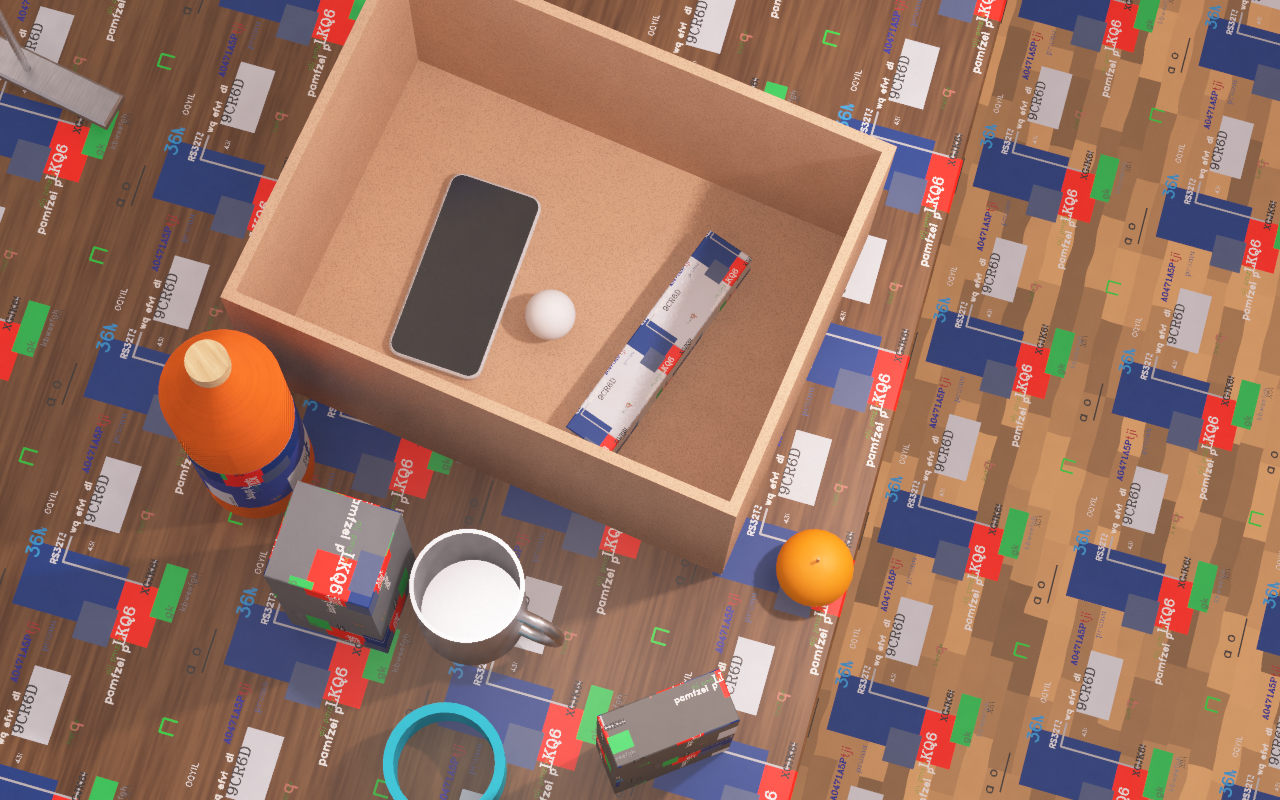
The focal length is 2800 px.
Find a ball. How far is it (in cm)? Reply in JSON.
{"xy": [550, 314], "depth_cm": 218.5}
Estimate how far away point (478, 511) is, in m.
2.188
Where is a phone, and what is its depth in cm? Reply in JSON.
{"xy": [465, 276], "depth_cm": 222.3}
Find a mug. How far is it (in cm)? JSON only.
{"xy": [474, 599], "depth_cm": 216.7}
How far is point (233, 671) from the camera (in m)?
2.153
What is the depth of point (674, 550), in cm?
216.6
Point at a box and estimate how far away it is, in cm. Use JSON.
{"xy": [661, 344], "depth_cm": 218.5}
